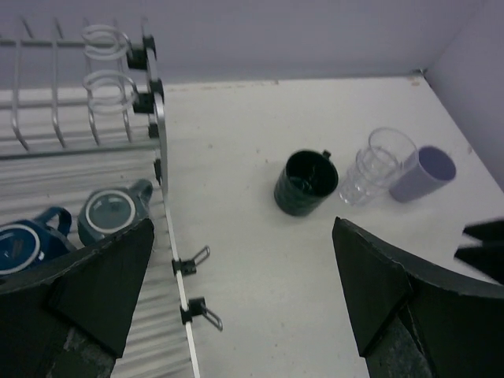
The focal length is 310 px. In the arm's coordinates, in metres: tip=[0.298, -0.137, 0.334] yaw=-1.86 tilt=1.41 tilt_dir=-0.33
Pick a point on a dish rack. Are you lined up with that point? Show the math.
Dish rack: pixel (79, 146)
Going straight down, the gripper lands at: (197, 333)
Gap right in the picture ~ -0.134 m
Gap up in the picture ~ 0.129 m
Picture right, in the arm's axes = (cos(yaw), sin(yaw)) = (cos(-1.86), sin(-1.86)) = (-0.285, -0.958)
Picture up, in the arm's axes = (-sin(yaw), cos(yaw)) = (0.958, -0.285)
Move = gap right * picture right + gap up * picture up = -0.134 * (-0.285, -0.958) + 0.129 * (0.958, -0.285) = (0.162, 0.092) m
New position = tip + move = (0.298, -0.137) + (0.162, 0.092) = (0.460, -0.045) m
Length of the move = sqrt(0.162**2 + 0.092**2) = 0.186 m
Lined up (within 0.02 m)? 0.186 >= 0.02, so no
